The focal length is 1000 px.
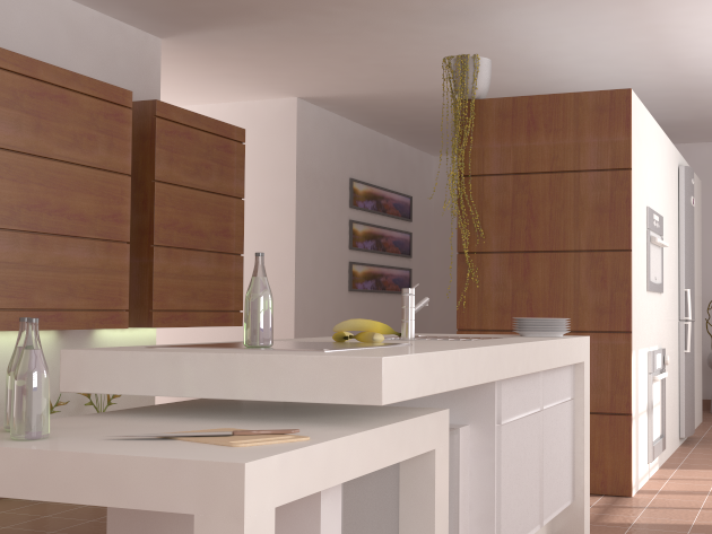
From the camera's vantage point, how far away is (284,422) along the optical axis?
7.32 ft

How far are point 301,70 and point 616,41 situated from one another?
2.10m

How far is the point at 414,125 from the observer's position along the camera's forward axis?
8.63 metres

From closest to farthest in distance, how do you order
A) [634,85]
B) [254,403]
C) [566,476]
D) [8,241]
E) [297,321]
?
[254,403] < [566,476] < [8,241] < [634,85] < [297,321]

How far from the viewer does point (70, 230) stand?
4740 millimetres

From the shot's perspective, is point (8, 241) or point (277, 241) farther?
point (277, 241)

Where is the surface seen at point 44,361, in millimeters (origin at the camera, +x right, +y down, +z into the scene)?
(-591, 181, 1956)

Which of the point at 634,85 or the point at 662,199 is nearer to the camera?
the point at 662,199

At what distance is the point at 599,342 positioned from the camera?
4853mm

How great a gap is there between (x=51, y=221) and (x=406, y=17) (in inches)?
85.7

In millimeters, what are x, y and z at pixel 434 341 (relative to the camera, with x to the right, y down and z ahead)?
(250, 237, 3169)

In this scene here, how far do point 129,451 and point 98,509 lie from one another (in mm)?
2973

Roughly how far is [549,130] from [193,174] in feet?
6.54

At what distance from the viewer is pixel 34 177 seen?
14.9 ft

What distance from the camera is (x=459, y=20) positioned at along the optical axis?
18.0 feet

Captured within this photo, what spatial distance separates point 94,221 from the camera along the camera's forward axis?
489cm

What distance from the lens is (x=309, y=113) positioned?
25.4 ft

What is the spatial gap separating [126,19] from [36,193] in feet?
5.02

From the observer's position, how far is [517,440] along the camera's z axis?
3.14 m

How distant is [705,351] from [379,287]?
3098 millimetres

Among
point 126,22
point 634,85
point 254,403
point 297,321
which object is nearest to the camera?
point 254,403

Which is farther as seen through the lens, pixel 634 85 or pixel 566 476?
pixel 634 85

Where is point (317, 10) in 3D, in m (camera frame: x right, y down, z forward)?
(-0.21, -1.37, 5.39)
